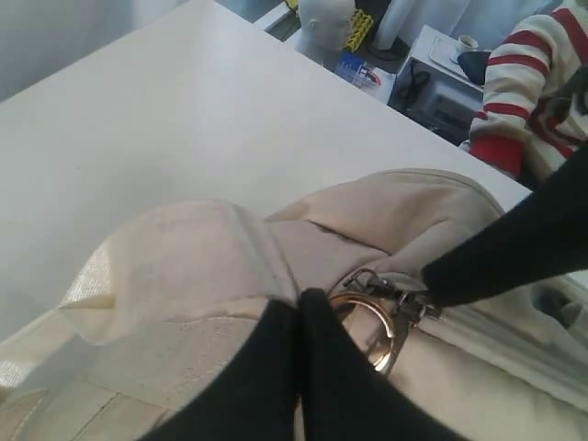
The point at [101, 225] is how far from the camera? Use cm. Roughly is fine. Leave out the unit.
37

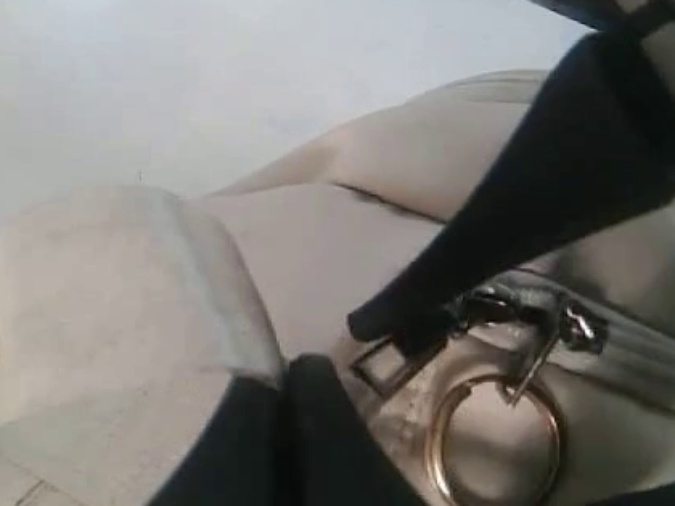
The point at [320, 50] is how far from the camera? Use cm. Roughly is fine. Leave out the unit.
50

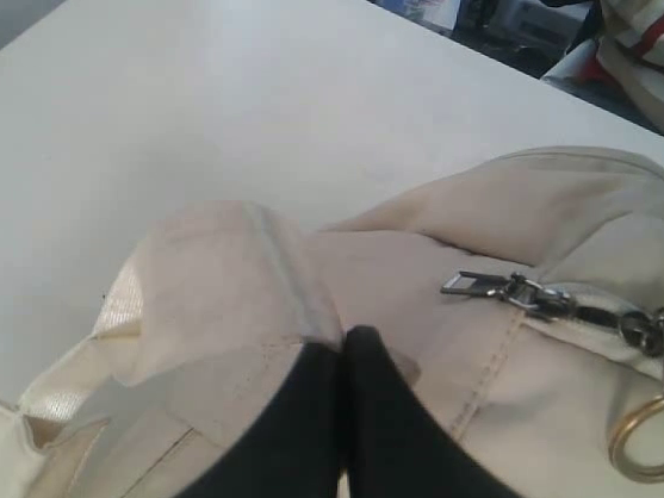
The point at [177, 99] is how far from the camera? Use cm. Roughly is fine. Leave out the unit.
48

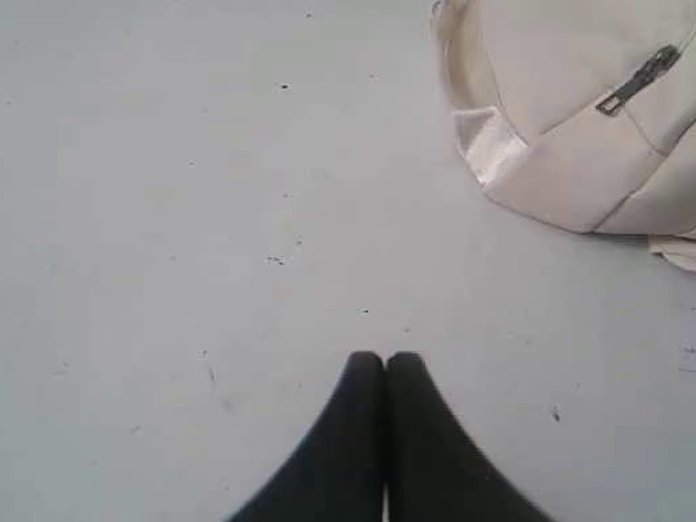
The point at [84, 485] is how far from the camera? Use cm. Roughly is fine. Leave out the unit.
24

